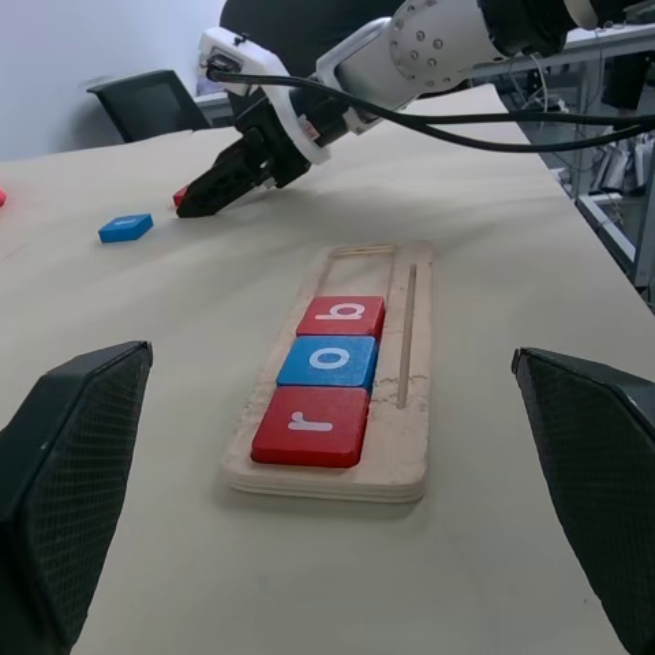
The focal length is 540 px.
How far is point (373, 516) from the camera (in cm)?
13.7
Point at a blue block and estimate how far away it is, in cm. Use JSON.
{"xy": [318, 360], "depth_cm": 17.9}
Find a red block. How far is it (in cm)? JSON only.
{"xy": [313, 426], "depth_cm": 15.2}
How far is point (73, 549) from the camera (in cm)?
6.6
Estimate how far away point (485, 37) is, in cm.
28.0
